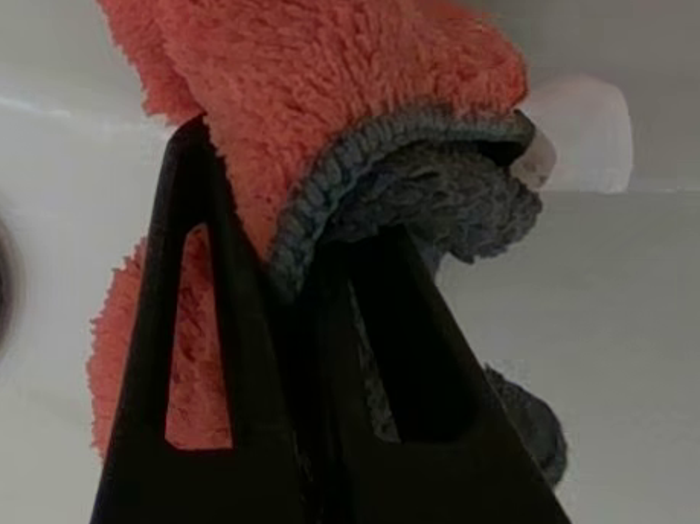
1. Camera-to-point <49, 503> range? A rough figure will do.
Looks like 12 inches.
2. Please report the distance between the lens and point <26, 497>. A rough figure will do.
12 inches, roughly.
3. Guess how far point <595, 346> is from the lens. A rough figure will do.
Around 12 inches.
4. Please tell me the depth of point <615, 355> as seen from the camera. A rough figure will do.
Approximately 12 inches.
